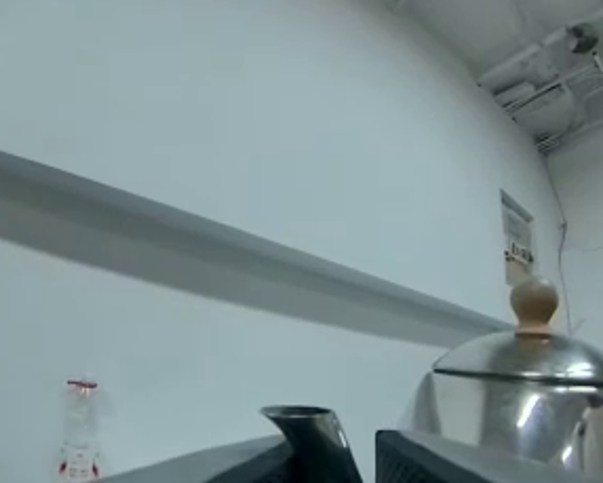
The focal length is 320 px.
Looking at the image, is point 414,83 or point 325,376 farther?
point 414,83

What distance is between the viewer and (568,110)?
185.8 centimetres

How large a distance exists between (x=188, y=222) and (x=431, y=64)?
5.036ft

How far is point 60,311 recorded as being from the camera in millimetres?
673

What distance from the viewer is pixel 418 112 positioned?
133.7 centimetres

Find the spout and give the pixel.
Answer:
(321,479)

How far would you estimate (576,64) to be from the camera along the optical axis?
1.518 meters

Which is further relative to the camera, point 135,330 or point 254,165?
point 254,165

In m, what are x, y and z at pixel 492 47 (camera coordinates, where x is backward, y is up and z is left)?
(-1.686, 1.285, -1.159)

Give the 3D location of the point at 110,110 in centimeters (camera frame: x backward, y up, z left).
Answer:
(-70.3, 31.6, 45.4)

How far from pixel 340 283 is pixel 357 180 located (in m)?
0.353

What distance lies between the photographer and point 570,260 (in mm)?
1859

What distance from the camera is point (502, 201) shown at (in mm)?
1598

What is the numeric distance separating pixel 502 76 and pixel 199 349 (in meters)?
2.399

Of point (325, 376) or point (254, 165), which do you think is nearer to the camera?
point (254, 165)

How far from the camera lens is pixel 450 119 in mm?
1482

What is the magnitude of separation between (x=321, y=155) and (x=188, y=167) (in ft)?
1.325

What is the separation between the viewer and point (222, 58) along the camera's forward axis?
89.7cm
